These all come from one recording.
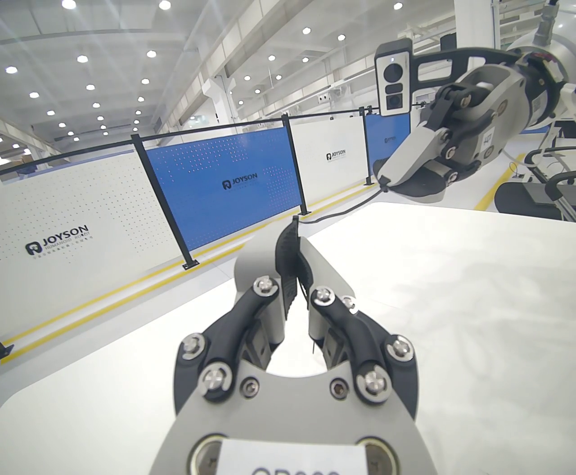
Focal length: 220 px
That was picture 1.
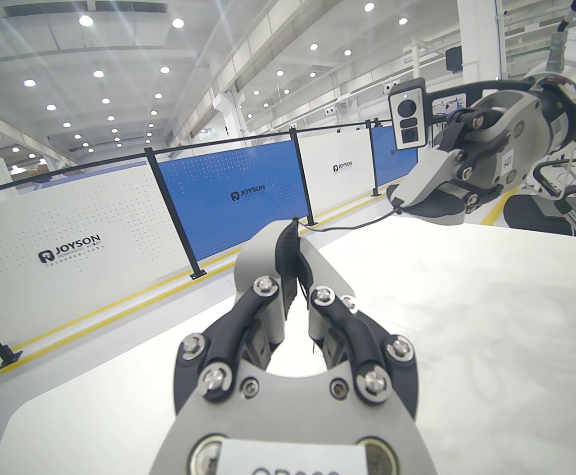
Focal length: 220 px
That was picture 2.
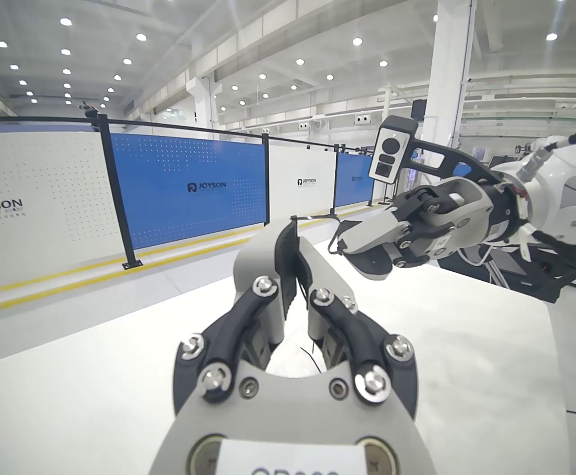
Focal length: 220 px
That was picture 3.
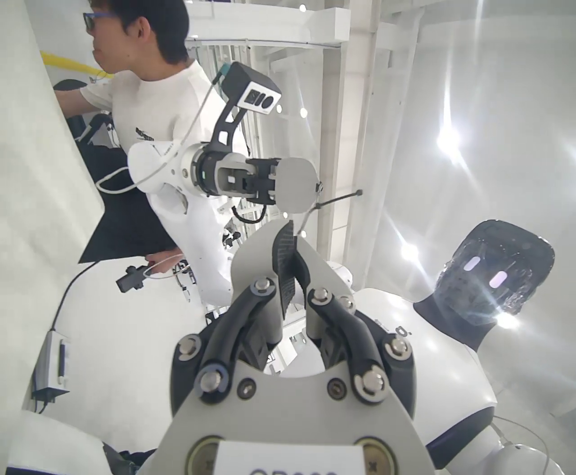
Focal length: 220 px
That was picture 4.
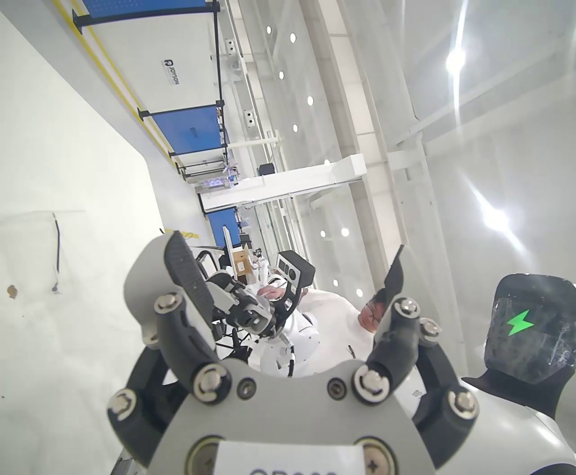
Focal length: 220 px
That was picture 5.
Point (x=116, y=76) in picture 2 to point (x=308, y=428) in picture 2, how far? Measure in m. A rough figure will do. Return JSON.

{"answer_m": 5.9}

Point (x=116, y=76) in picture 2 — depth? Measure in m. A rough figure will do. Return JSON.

{"answer_m": 3.8}

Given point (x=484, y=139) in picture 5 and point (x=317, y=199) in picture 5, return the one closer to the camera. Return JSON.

{"answer": "point (x=484, y=139) in picture 5"}

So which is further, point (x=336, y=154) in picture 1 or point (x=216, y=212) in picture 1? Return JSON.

{"answer": "point (x=336, y=154) in picture 1"}

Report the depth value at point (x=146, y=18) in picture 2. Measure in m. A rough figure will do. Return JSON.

{"answer_m": 2.9}

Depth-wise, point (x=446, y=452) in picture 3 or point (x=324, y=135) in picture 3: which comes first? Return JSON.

{"answer": "point (x=446, y=452) in picture 3"}

